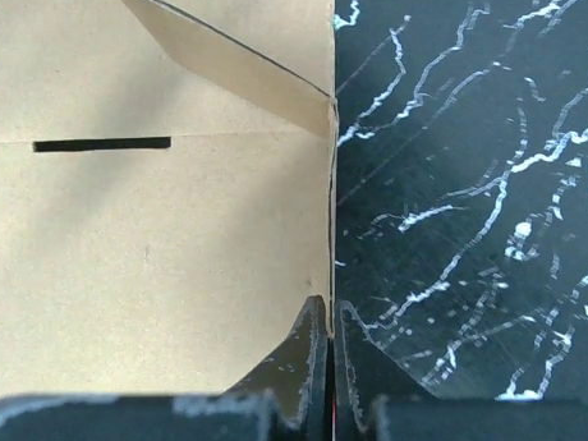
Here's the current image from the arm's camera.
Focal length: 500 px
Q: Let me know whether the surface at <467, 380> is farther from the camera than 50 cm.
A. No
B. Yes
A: A. No
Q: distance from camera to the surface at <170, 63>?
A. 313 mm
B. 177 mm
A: B. 177 mm
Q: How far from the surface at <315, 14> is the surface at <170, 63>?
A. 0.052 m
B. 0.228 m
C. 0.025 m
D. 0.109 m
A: A. 0.052 m
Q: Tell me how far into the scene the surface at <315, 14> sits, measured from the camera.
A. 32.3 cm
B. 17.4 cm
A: B. 17.4 cm
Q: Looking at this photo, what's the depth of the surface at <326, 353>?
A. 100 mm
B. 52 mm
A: A. 100 mm
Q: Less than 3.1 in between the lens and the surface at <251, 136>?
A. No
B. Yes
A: A. No
